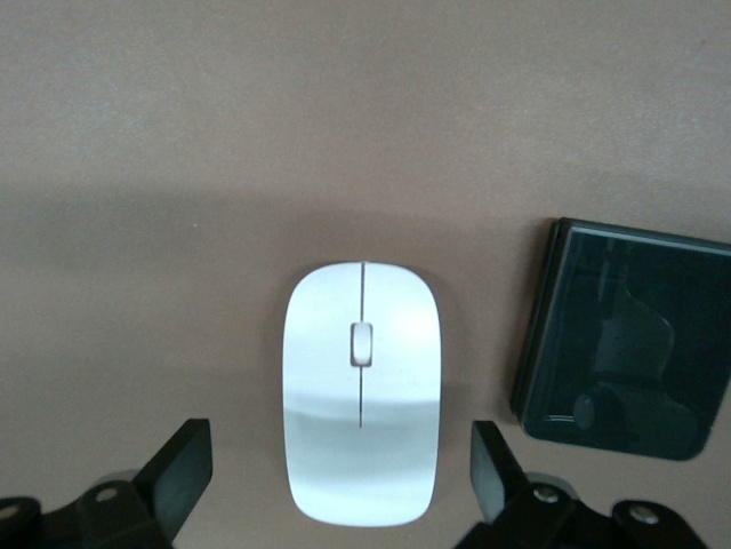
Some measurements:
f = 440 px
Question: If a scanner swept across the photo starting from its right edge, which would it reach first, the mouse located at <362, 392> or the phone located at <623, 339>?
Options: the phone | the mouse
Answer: the phone

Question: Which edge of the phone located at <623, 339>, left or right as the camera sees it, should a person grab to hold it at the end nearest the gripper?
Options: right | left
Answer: left

